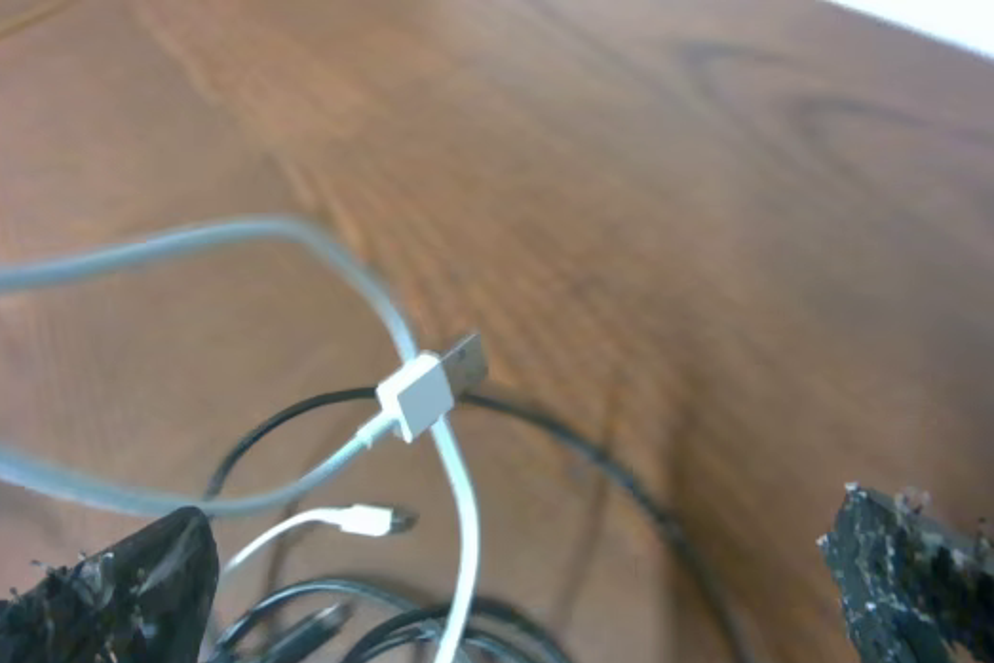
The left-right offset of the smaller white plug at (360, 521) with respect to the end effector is 6.2 cm to the left.
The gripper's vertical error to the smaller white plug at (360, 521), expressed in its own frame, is 10.7 cm down.
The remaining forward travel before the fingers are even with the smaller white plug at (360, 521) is 13.2 cm.
